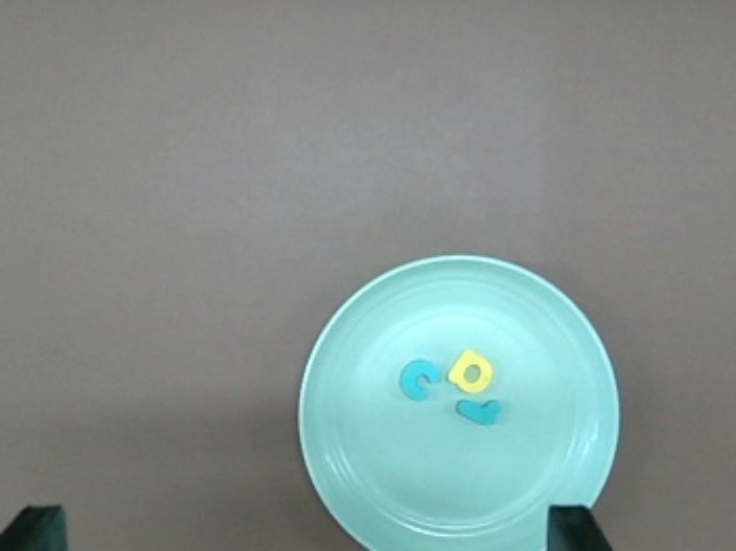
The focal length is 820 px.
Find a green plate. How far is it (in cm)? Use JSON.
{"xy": [441, 474], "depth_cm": 51.8}
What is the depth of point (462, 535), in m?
0.510
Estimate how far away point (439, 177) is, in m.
0.537
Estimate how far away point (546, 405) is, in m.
0.522
